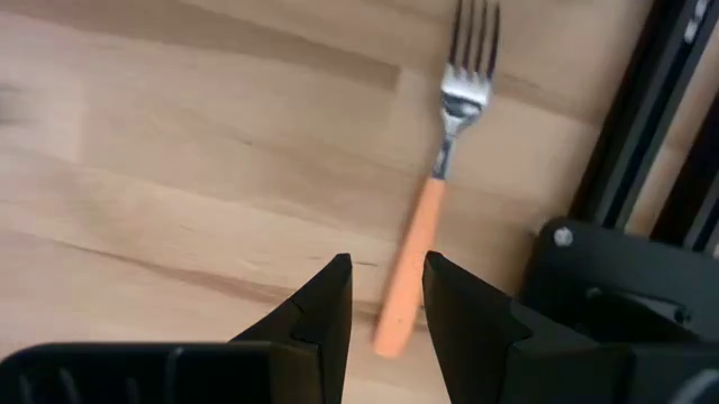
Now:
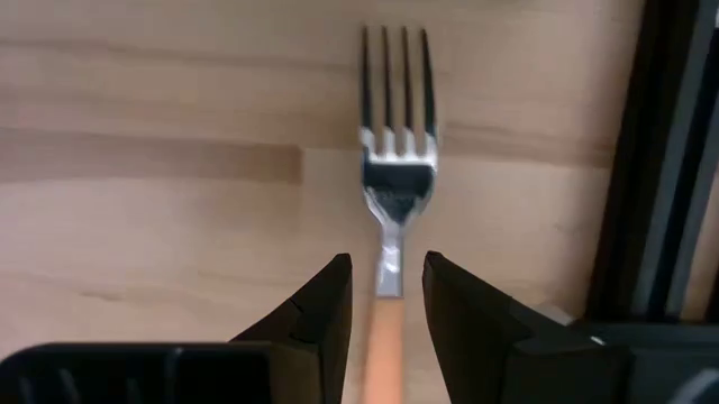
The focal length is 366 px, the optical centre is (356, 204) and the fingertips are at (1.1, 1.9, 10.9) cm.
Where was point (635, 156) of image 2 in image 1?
[617, 118]
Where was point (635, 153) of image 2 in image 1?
[617, 116]
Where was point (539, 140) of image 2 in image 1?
[557, 97]
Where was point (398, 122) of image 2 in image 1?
[470, 65]
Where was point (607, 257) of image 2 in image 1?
[585, 185]
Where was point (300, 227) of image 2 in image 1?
[386, 123]
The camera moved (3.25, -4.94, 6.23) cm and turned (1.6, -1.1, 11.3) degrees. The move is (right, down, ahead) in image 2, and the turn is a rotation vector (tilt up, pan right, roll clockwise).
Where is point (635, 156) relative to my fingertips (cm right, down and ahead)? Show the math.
Same point in image 1: (617, 118)
Lens distortion: small
Without the rotation = (617, 118) rotated by (-1.6, 1.1, -11.3) degrees = (604, 77)
Parallax in y = 77 - 156 = -79 px
Pixels from centre = 77 - 204 = -127 px
Depth = (focal length · move down - pixels from centre · move ahead) / parallax = (366 · (-4.94) - (-127) · 6.23) / (-79) = (-1808.04 - (-791.21)) / (-79) = -1016.83 / (-79) = 12.9 cm
Right of the camera ≈ 10.0 cm
Down from the camera ≈ -1.7 cm
From the fingertips = (right, down, depth) - fingertips = (10.0, -1.7, 12.9) - (1.1, 1.9, 10.9) = (8.9, -3.6, 2.0) cm
If I closed now, would that point be between the fingertips? no
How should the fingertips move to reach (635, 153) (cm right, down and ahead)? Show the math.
Same point in image 1: (617, 116)
Lens distortion: small
Without the rotation = (617, 116) rotated by (-1.6, 1.1, -11.3) degrees = (604, 75)
Parallax in y = 75 - 153 = -78 px
Pixels from centre = 75 - 204 = -129 px
Depth = (focal length · move down - pixels from centre · move ahead) / parallax = (366 · (-4.94) - (-129) · 6.23) / (-78) = (-1808.04 - (-803.67)) / (-78) = -1004.37 / (-78) = 12.9 cm
Right of the camera ≈ 10.0 cm
Down from the camera ≈ -1.8 cm
From the fingertips = (right, down, depth) - fingertips = (10.0, -1.8, 12.9) - (1.1, 1.9, 10.9) = (8.9, -3.7, 2.0) cm
If I closed now, would that point be between the fingertips? no
